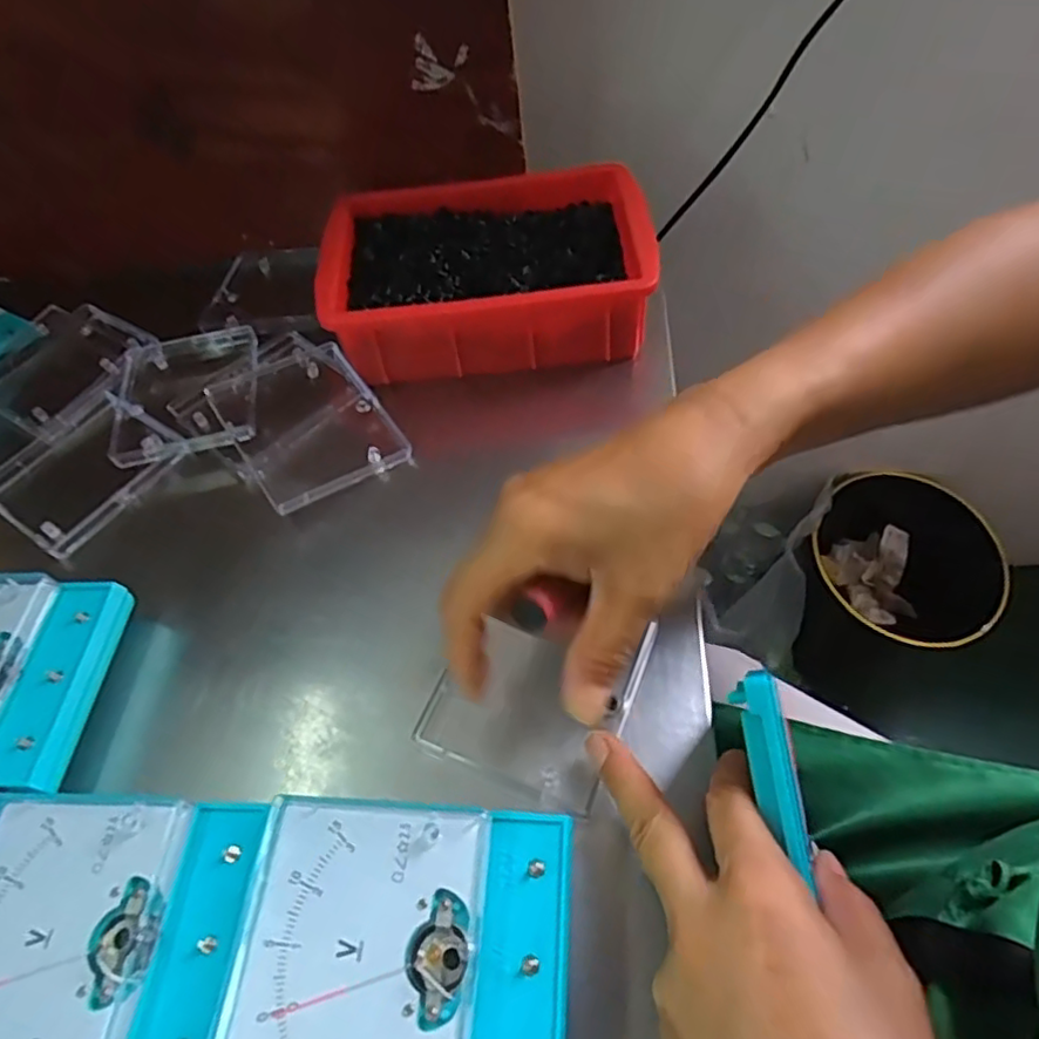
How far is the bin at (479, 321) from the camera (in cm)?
46.1
